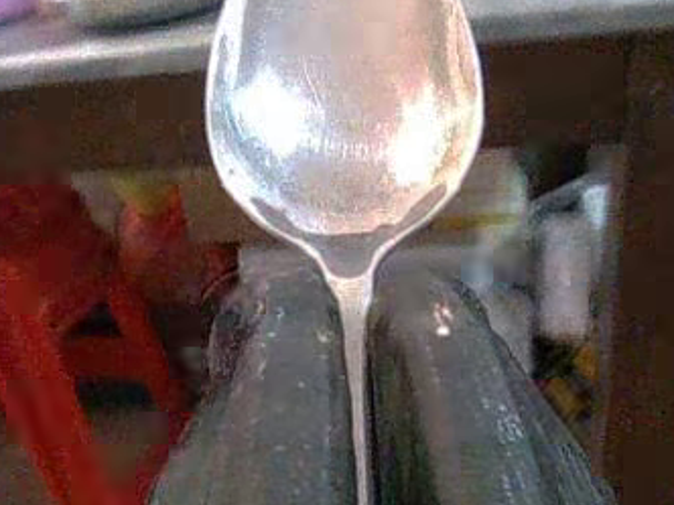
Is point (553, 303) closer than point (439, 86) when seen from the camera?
No

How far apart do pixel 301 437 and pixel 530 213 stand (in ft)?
3.612

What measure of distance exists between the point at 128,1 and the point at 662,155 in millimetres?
353

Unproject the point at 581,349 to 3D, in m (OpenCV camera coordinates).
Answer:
(0.301, 0.121, 1.052)

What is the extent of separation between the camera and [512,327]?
0.984 metres

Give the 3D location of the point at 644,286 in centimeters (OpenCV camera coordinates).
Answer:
(21.0, 2.4, 58.8)

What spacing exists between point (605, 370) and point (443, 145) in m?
0.574

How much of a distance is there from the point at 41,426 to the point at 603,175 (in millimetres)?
654

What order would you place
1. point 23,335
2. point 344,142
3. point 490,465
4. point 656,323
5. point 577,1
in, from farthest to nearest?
1. point 23,335
2. point 656,323
3. point 577,1
4. point 344,142
5. point 490,465

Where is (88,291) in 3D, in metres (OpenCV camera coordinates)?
(-0.289, 0.044, 0.939)

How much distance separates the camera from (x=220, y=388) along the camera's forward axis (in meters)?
0.073

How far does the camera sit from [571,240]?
40.20 inches

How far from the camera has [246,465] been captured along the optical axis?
6.2 cm

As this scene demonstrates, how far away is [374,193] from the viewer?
11.7cm

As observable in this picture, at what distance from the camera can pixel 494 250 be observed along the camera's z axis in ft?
3.608

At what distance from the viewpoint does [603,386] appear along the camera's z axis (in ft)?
2.148

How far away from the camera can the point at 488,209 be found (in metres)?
1.140

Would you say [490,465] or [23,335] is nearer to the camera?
[490,465]

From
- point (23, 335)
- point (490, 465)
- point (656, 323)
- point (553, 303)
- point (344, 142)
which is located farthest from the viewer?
point (553, 303)

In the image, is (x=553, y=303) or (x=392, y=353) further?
(x=553, y=303)

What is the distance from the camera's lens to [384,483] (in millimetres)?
74

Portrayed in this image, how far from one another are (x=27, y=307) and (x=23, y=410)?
4.87 inches
